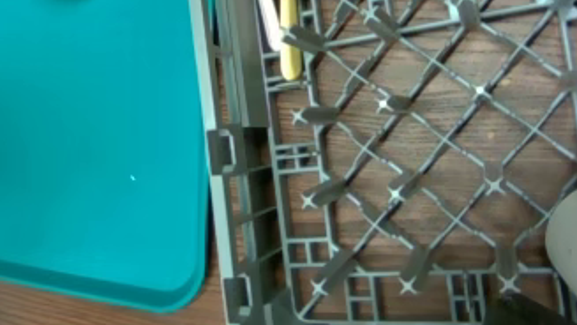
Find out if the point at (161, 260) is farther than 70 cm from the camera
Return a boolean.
false
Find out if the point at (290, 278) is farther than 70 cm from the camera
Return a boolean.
false
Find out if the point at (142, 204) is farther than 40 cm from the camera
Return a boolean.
true
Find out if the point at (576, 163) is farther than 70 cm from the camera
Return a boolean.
false
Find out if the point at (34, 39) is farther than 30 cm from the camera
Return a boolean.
true
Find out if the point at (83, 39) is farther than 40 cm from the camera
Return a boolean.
true
